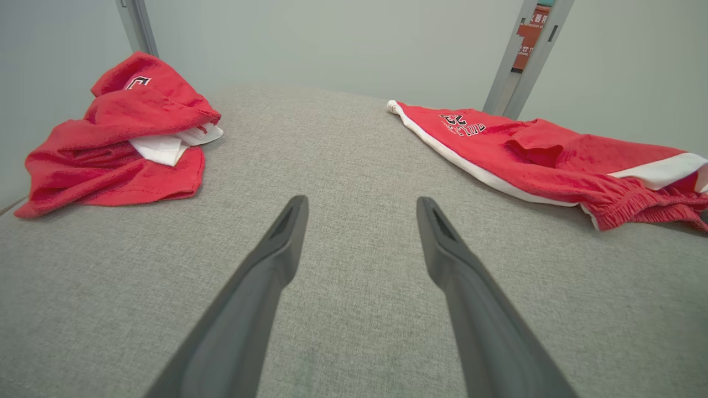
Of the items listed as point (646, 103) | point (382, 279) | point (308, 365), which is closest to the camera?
point (308, 365)

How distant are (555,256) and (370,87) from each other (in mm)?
636

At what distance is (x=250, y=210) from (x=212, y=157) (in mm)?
93

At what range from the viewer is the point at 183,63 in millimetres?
780

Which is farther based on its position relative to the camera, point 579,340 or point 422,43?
point 422,43

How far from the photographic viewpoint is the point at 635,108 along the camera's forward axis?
0.649 metres

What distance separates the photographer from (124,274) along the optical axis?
18.2 centimetres

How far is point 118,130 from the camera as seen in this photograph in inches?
9.04

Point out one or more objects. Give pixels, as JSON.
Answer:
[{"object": "garment", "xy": [552, 160]}]

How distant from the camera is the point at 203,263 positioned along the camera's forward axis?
0.629ft

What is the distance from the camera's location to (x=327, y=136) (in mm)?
325

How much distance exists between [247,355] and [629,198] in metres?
0.309

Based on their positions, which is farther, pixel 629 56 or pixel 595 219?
pixel 629 56

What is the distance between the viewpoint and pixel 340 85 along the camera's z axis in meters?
0.748

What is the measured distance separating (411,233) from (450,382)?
10.2cm

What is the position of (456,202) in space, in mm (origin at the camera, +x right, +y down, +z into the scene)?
(95, 11, 251)

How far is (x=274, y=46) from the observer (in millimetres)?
713

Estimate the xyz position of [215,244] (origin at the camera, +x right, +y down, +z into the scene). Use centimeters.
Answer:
(-10.4, 4.0, 20.3)
